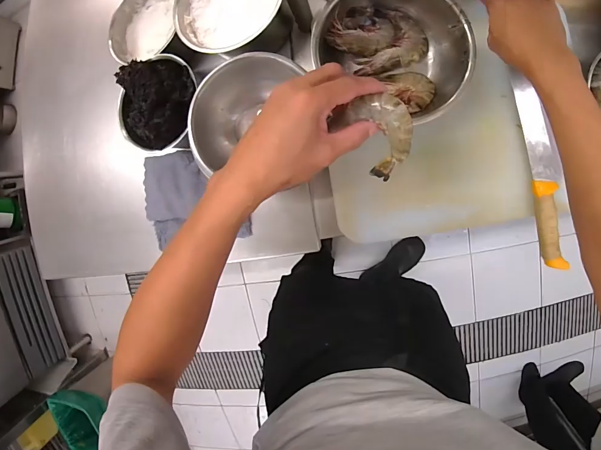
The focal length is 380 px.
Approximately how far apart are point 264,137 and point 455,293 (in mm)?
1266

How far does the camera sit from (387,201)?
49.9 cm

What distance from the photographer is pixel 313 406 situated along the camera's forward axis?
395mm

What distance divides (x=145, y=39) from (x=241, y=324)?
1199 millimetres

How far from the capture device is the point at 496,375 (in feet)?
4.483

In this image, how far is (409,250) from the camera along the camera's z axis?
1.291 meters

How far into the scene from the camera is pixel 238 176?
0.297 meters

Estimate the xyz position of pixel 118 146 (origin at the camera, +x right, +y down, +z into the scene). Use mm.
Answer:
(-315, -124, 573)

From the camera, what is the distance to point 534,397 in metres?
1.191

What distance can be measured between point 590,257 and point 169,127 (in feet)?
1.655

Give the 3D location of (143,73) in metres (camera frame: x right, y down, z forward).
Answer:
(-0.228, -0.200, 0.456)

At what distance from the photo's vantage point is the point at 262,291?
1.460 metres

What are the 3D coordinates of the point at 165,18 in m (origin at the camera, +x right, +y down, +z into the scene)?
(-0.222, -0.300, 0.480)

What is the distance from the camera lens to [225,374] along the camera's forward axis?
1.499 m

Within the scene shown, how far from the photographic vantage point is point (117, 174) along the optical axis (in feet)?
1.914
